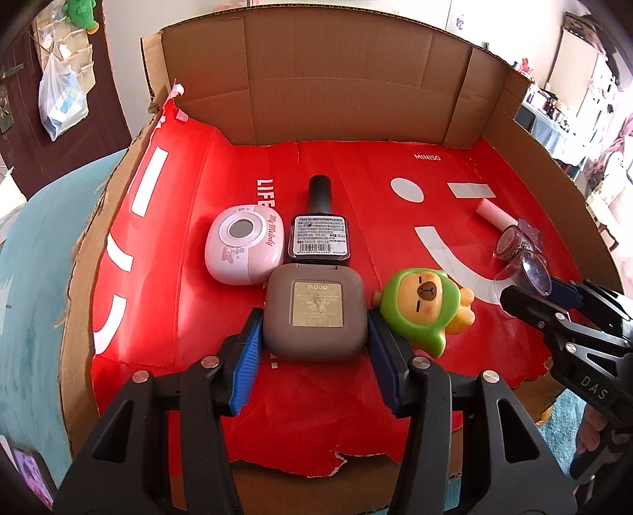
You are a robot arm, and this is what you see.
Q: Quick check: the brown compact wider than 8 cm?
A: No.
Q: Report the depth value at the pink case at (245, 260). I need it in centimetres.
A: 12.1 cm.
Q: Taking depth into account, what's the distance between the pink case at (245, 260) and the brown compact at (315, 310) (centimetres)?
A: 4.4 cm.
